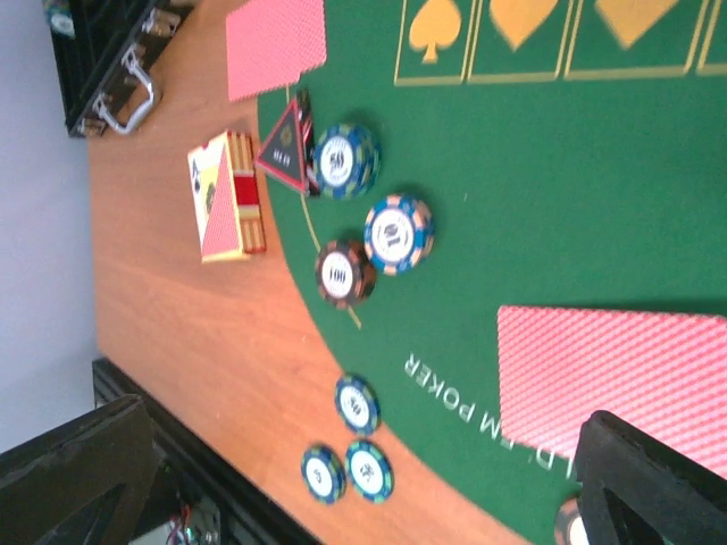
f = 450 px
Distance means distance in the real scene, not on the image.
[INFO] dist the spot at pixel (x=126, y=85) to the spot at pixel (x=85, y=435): 484mm
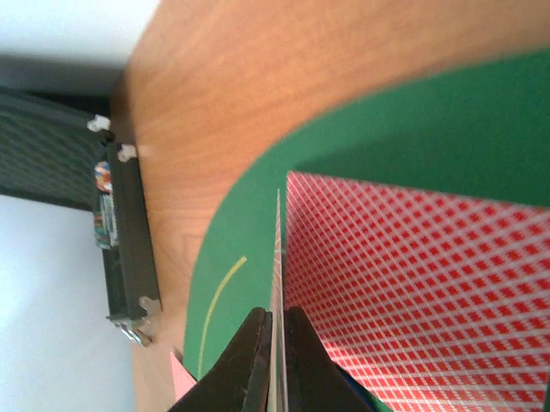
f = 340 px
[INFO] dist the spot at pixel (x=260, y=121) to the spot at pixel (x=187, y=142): 107mm
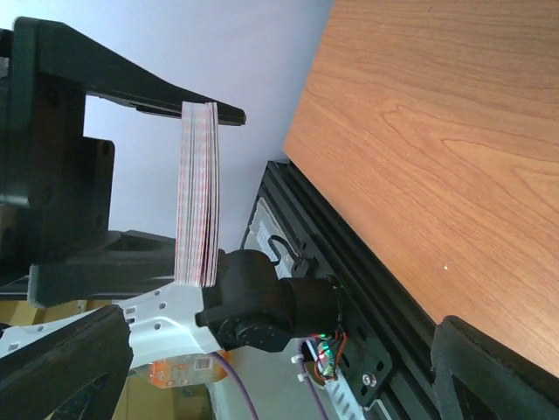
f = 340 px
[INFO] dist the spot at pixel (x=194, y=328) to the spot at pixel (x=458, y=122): 274mm
